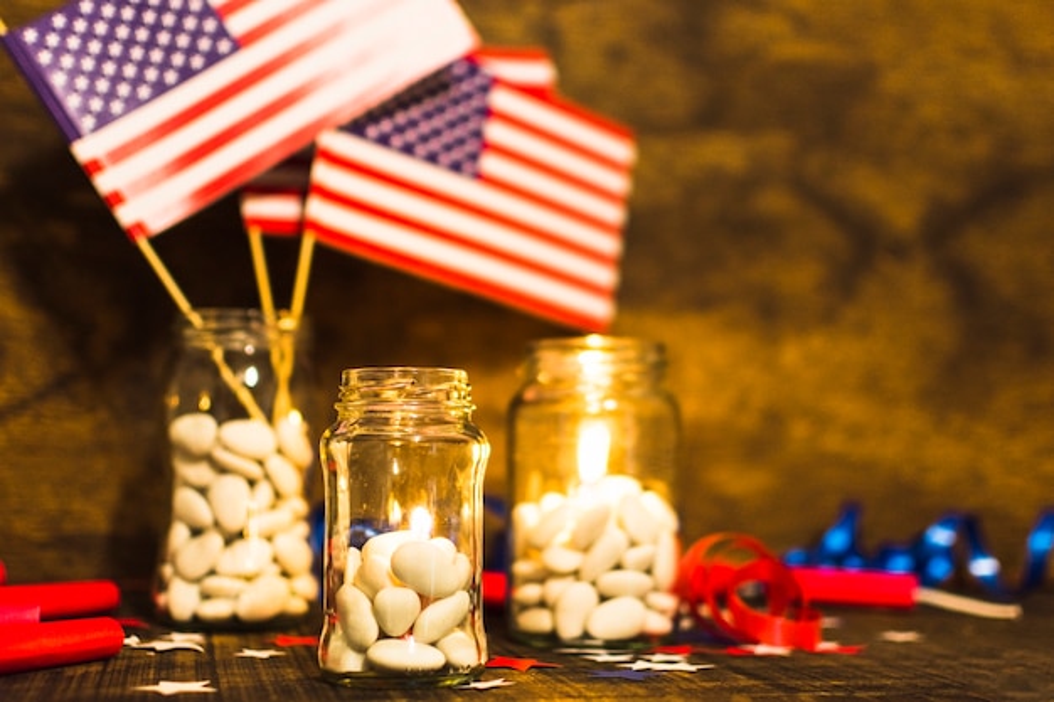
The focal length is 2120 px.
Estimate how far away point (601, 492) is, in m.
0.842
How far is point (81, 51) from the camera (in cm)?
85.4
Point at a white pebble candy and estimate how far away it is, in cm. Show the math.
Pixel: (404, 655)
Edges: (366, 652), (445, 660)
Size in pixels = sqrt((445 - 366)^2 + (660 - 652)^2) = 79 px
Physical size: about 2.7 cm
Distance from the camera = focal length * physical size / size in pixels = 2120 * 2.7 / 79 = 72.5 cm
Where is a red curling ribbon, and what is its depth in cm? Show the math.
Pixel: (728, 588)
Edges: (684, 554), (820, 640)
Size in pixels = sqrt((820 - 684)^2 + (640 - 554)^2) = 161 px
Physical size: about 6.7 cm
Distance from the camera = focal length * physical size / size in pixels = 2120 * 6.7 / 161 = 88.2 cm
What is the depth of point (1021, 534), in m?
1.074
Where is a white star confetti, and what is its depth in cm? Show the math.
Pixel: (177, 687)
Edges: (133, 689), (214, 687)
Size in pixels = sqrt((214 - 133)^2 + (689 - 687)^2) = 81 px
Physical size: about 2.8 cm
Distance from the camera = focal length * physical size / size in pixels = 2120 * 2.8 / 81 = 73.3 cm
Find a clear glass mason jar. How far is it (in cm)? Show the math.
Pixel: (403, 529)
Edges: (399, 684), (406, 367)
Size in pixels = sqrt((406 - 399)^2 + (684 - 367)^2) = 317 px
Physical size: about 11.3 cm
Distance from the camera = focal length * physical size / size in pixels = 2120 * 11.3 / 317 = 75.6 cm
